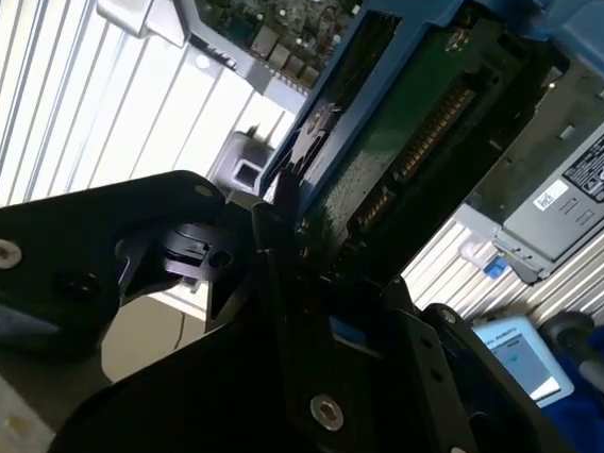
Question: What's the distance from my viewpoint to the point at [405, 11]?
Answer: Roughly 5.0 in from the viewpoint.

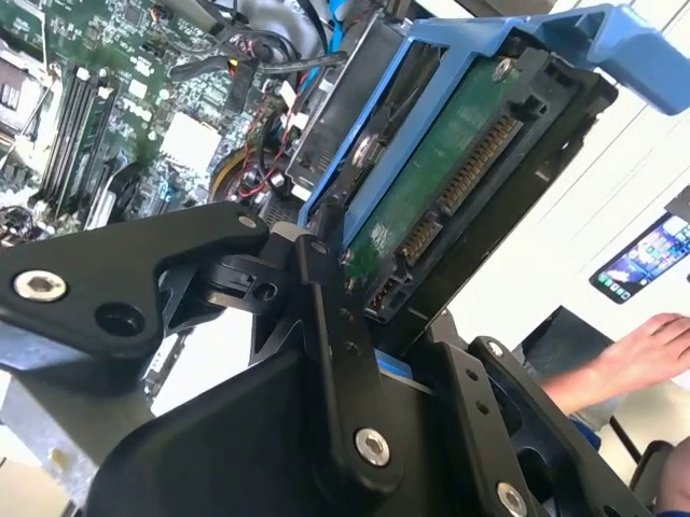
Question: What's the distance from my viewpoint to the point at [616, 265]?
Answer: Roughly 24.6 in from the viewpoint.

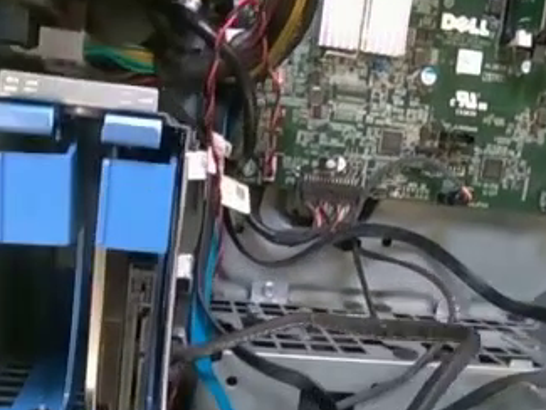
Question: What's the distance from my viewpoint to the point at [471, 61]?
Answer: Roughly 13.7 in from the viewpoint.

